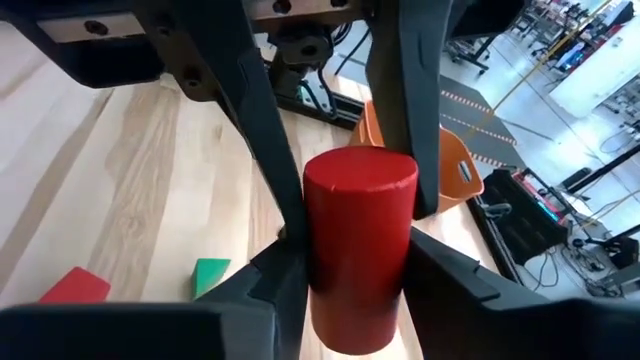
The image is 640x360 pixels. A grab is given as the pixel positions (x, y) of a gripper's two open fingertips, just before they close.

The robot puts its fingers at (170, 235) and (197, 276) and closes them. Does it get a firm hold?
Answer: No

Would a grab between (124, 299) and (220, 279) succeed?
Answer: No

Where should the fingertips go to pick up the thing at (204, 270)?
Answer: [[178, 271], [227, 291]]

